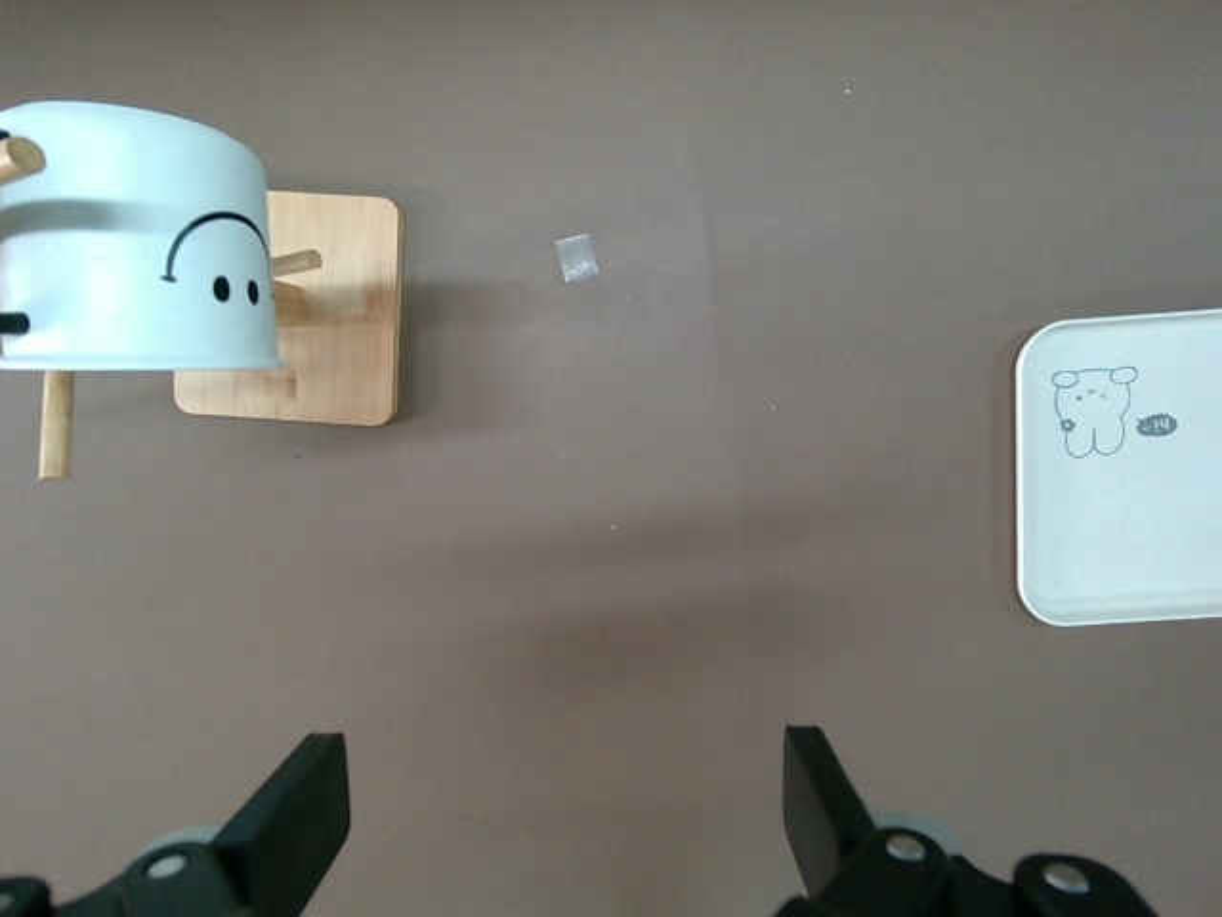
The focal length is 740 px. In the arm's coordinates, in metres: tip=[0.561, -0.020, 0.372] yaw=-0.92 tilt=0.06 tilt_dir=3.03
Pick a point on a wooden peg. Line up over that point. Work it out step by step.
Wooden peg: at (52, 402)
Going straight down, the gripper lands at: (626, 482)
Error right in the picture: about -0.228 m
Error up in the picture: about 0.075 m
Picture right, in the arm's axes = (cos(yaw), sin(yaw)) = (cos(-0.92), sin(-0.92)) = (0.606, -0.796)
Picture up, in the arm's axes = (-sin(yaw), cos(yaw)) = (0.796, 0.606)
Move = error right * picture right + error up * picture up = -0.228 * (0.606, -0.796) + 0.075 * (0.796, 0.606) = (-0.078, 0.227) m
Target = tip + move = (0.561, -0.020) + (-0.078, 0.227) = (0.483, 0.207) m
Length of the move = sqrt((-0.078)^2 + 0.227^2) = 0.240 m
Lined up to begin with (within 0.02 m)? 0.240 >= 0.02, so no
